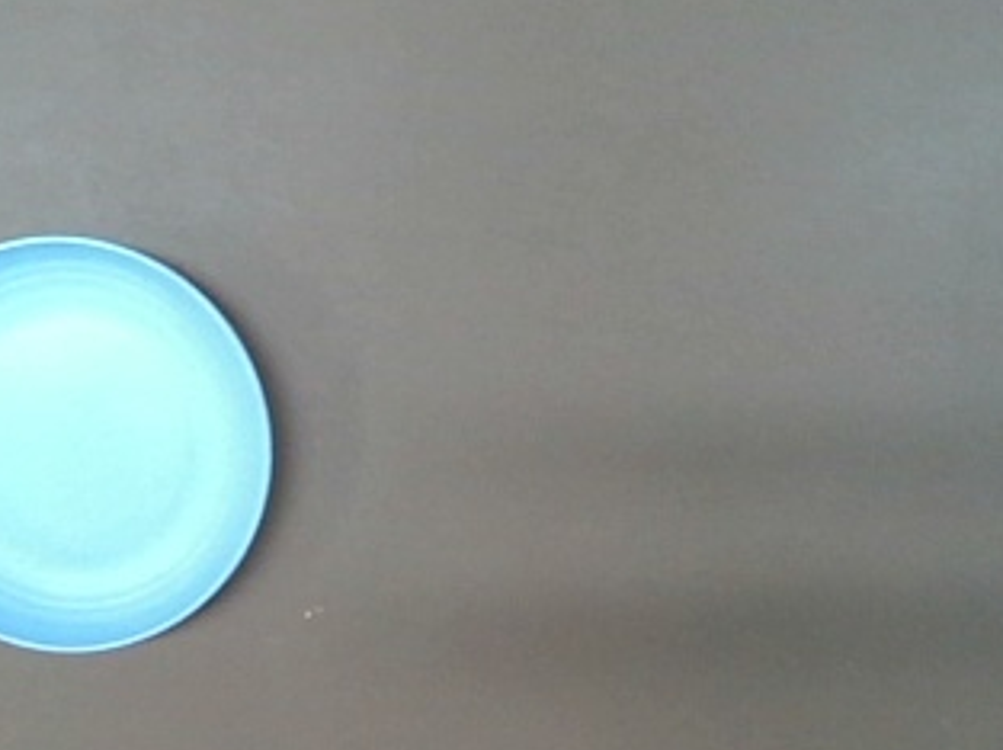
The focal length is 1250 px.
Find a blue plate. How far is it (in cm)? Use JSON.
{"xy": [62, 443], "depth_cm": 60.5}
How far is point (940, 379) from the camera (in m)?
0.592
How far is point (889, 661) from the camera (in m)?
0.616
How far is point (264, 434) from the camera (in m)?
0.586
